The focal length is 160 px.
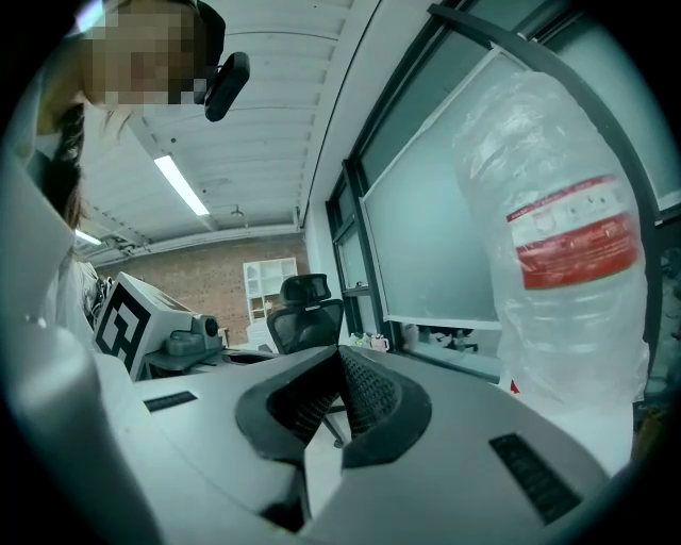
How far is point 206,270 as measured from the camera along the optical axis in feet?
8.804

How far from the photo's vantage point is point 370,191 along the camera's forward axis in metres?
1.425

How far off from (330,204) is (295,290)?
200.6cm

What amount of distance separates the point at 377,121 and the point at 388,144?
270 millimetres

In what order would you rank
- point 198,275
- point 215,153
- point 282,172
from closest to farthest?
point 215,153 → point 282,172 → point 198,275

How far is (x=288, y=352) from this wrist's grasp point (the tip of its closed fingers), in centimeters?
93.7

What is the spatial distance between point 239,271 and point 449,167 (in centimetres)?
346.2

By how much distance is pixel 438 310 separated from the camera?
91.1cm

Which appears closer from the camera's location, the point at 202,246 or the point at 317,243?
the point at 317,243

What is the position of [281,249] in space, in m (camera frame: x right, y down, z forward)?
(-1.241, -0.411, 3.223)

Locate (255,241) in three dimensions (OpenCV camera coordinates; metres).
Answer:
(-1.772, -0.589, 3.094)

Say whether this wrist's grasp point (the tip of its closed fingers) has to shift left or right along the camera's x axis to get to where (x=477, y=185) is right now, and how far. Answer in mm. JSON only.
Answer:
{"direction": "right", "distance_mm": 648}

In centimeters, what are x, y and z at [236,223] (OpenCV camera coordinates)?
(-218.7, -97.4, 296.0)

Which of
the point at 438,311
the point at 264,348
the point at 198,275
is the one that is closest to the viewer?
the point at 438,311

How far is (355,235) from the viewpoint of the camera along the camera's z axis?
1.885 meters

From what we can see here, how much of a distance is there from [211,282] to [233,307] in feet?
2.243

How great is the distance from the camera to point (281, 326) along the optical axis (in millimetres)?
846

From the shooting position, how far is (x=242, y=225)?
9.955 feet

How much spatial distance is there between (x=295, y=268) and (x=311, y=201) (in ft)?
4.321

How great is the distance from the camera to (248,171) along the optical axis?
1.804 metres

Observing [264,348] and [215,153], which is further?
[215,153]

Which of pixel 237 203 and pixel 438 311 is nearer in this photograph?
pixel 438 311

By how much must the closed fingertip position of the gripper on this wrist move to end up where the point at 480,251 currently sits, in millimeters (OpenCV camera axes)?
(678, -137, 518)

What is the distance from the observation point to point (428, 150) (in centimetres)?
75.9

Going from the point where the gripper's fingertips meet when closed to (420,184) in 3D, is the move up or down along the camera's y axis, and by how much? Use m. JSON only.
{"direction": "up", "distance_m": 0.591}

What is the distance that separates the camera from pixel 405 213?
1.069 m

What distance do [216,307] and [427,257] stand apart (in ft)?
11.523
